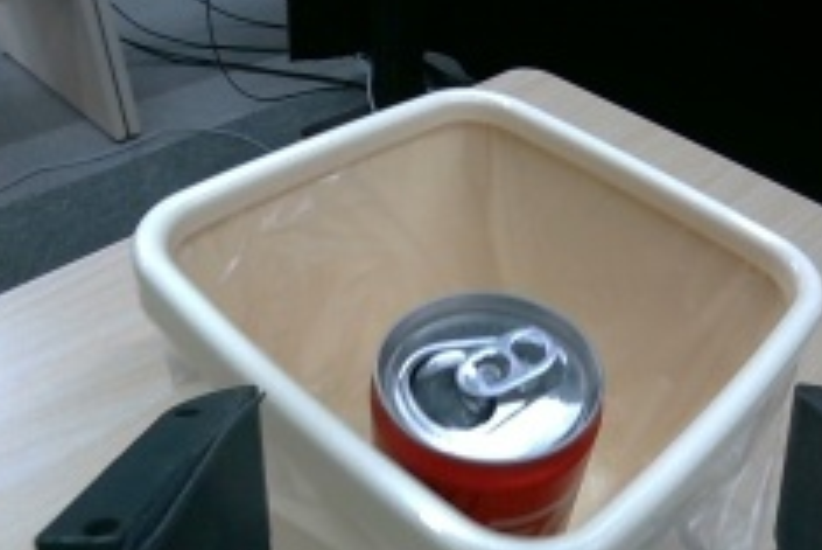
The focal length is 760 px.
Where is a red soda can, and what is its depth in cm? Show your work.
Location: (487, 387)
Opposite edges: (376, 372), (593, 440)
Apparent span = √((593 - 376)² + (440 - 372)²) = 227 px
Physical span ≈ 5.2 cm
Depth = focal length × physical span / apparent span = 760 × 5.2 / 227 = 17.4 cm
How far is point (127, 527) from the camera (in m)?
0.066
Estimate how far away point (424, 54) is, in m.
1.603
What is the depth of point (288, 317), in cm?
27.2
